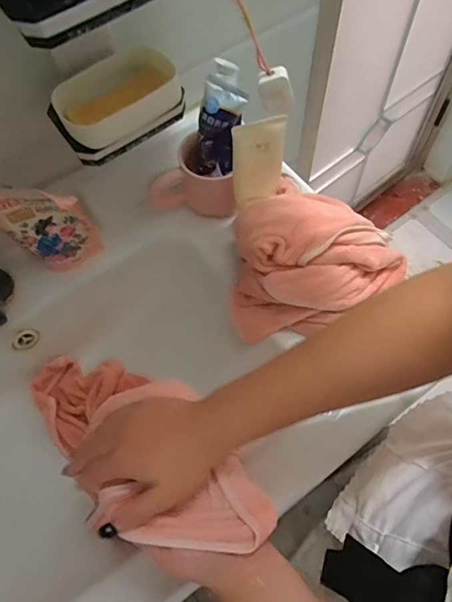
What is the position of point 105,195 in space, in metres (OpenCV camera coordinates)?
(-0.150, -0.132, 0.589)

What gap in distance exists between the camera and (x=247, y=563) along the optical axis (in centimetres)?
35.9

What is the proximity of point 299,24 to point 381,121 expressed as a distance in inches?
21.38

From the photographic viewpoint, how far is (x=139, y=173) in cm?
59.0

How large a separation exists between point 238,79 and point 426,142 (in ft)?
3.405

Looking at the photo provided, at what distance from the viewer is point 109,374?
23.85 inches

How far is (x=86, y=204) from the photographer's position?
1.931 ft

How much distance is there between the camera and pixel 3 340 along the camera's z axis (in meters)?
0.602

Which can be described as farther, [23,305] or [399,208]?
[399,208]

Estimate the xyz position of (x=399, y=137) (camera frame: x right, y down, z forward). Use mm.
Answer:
(492, -464, 1341)

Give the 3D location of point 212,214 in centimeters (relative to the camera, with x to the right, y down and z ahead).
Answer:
(-1.7, -10.9, 59.6)

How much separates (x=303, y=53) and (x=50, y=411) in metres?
0.626

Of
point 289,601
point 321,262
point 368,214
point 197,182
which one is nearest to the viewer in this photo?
point 289,601

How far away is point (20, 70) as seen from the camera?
0.487 metres

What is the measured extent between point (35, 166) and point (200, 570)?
0.452 meters

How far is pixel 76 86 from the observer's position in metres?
0.460

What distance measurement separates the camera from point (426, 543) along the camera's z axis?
329mm

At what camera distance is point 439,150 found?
1411mm

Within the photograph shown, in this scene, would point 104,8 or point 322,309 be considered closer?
point 104,8

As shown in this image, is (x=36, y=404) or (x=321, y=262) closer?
(x=321, y=262)

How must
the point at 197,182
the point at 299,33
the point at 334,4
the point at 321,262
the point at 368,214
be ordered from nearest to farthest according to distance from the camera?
the point at 321,262
the point at 197,182
the point at 299,33
the point at 334,4
the point at 368,214

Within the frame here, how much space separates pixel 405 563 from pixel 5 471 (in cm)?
44.2

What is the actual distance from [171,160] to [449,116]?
1.059 metres
